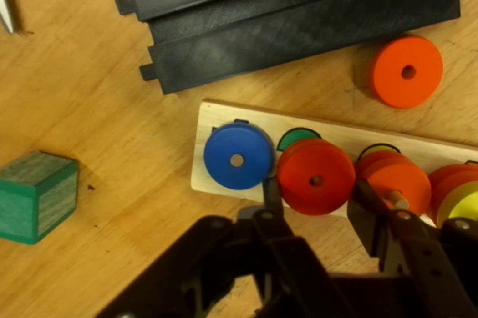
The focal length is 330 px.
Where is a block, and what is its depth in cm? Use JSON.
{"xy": [30, 198], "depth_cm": 17.1}
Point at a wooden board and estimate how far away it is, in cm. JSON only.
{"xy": [211, 110], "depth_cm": 18.6}
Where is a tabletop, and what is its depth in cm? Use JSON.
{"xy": [122, 113], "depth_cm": 19.6}
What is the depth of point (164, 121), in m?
0.196
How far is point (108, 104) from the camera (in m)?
0.194
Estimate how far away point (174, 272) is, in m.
0.094
